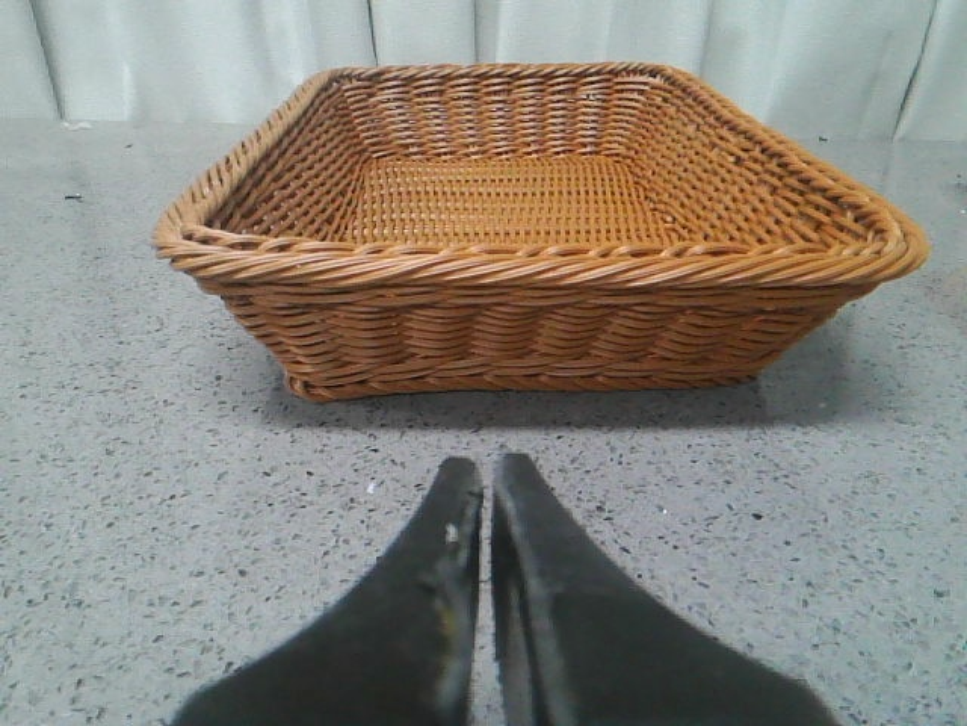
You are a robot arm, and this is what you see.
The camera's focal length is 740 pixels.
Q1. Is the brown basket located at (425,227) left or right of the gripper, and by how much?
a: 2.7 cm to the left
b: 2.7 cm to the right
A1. a: 2.7 cm to the left

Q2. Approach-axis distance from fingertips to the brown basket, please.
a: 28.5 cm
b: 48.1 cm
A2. a: 28.5 cm

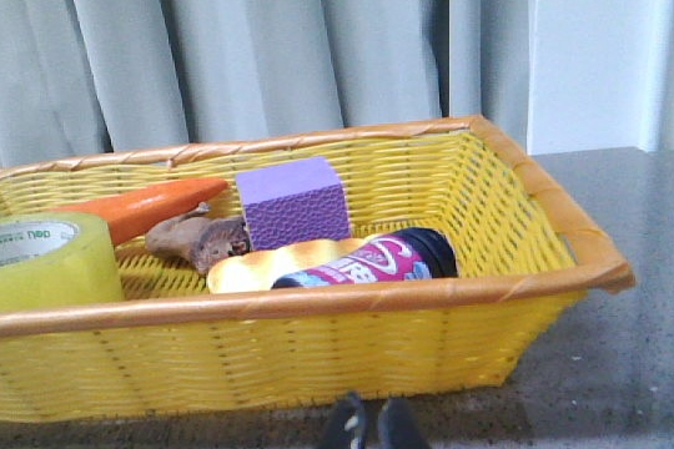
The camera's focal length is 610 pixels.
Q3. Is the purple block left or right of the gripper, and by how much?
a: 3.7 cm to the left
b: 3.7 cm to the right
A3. a: 3.7 cm to the left

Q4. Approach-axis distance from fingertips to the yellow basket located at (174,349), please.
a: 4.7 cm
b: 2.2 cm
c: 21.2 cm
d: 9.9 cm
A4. d: 9.9 cm

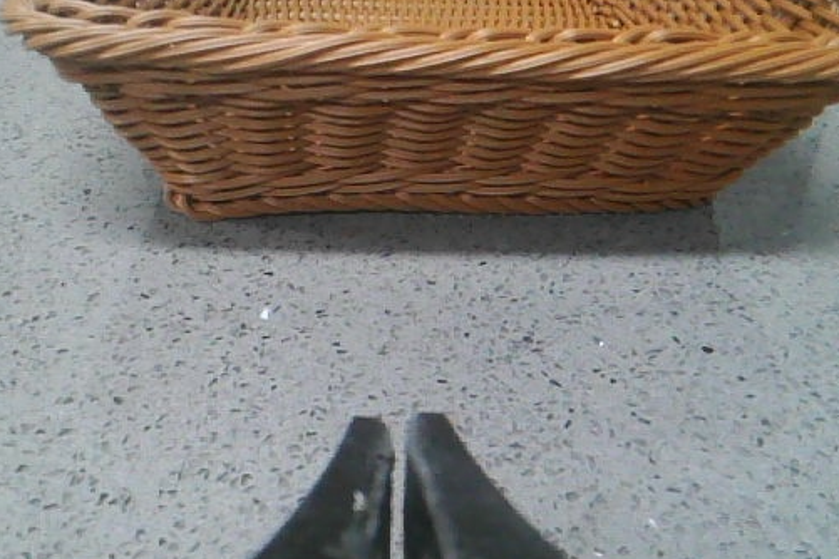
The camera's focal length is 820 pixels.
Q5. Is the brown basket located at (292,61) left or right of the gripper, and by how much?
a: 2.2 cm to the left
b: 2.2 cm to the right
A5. a: 2.2 cm to the left

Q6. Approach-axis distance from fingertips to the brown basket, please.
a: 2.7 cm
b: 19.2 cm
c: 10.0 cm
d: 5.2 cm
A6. c: 10.0 cm

